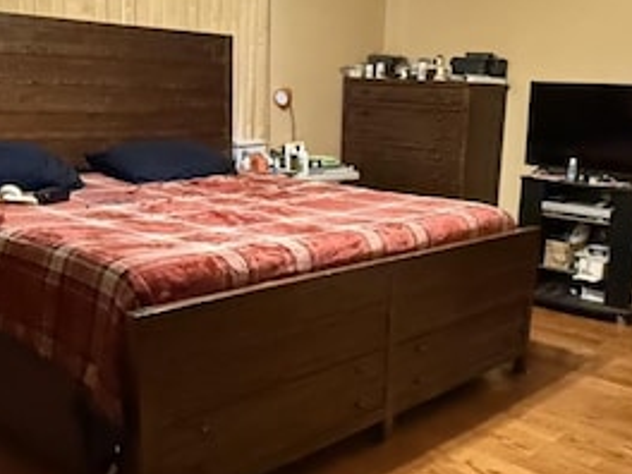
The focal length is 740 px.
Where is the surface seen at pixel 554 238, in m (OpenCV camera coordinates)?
(1.53, 0.01, 4.62)

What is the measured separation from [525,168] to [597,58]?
82cm

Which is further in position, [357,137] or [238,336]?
[357,137]

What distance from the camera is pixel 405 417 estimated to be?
2.90 metres

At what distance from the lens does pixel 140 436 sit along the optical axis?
193cm

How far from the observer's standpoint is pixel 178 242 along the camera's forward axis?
7.69 ft

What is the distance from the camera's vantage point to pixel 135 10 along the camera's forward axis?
4188 millimetres

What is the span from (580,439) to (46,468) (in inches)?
75.0

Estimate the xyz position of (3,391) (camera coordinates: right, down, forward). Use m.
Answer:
(-1.04, 0.53, 2.58)

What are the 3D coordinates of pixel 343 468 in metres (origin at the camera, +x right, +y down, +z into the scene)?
(0.10, 0.80, 2.51)

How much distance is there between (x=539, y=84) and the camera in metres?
4.56

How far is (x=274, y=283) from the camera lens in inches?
87.4

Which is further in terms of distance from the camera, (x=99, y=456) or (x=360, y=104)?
(x=360, y=104)

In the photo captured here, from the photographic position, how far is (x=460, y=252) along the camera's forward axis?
2.85 metres

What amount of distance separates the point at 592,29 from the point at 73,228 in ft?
11.4

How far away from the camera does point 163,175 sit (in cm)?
388

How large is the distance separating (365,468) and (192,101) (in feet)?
8.55

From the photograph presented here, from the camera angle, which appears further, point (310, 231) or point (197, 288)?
point (310, 231)

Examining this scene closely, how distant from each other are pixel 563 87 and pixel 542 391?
6.92 ft

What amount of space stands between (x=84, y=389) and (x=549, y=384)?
2062 mm

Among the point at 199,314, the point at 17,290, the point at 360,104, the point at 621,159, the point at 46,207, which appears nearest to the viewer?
the point at 199,314

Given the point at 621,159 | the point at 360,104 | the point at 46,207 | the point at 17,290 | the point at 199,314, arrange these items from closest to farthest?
1. the point at 199,314
2. the point at 17,290
3. the point at 46,207
4. the point at 621,159
5. the point at 360,104

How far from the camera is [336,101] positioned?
5.45m
